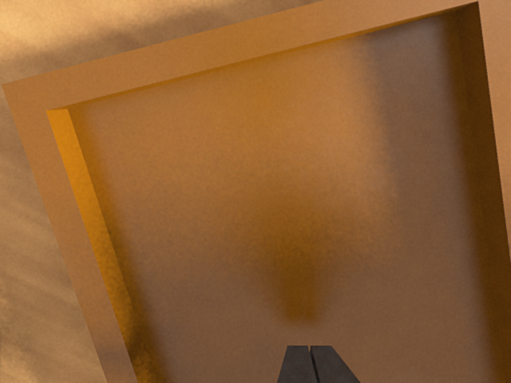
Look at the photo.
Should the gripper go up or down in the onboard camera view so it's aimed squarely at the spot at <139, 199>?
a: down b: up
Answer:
b: up
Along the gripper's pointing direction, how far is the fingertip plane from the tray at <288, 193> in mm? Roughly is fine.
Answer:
10 mm
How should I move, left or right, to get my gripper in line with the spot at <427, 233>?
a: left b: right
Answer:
b: right
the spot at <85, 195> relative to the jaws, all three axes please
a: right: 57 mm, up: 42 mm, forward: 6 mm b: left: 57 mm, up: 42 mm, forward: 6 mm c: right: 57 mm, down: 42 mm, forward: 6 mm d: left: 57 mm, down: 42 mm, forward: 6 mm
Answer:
b: left: 57 mm, up: 42 mm, forward: 6 mm
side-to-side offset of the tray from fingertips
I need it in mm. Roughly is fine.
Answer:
left: 5 mm
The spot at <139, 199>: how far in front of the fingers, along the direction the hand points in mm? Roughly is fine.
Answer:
11 mm
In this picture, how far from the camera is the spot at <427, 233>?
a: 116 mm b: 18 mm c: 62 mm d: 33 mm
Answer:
a: 116 mm
